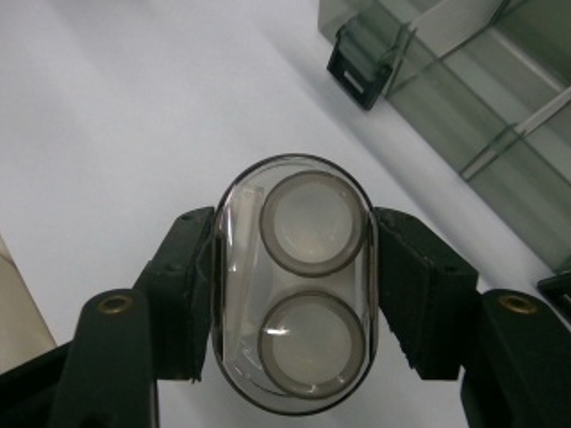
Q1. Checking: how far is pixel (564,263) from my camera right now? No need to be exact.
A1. 0.14 m

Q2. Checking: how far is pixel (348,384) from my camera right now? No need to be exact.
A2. 0.08 m

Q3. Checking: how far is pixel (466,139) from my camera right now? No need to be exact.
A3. 0.14 m

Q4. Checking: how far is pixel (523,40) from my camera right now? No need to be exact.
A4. 0.18 m

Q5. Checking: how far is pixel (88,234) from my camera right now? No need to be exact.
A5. 0.16 m

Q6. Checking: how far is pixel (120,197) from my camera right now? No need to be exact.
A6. 0.16 m

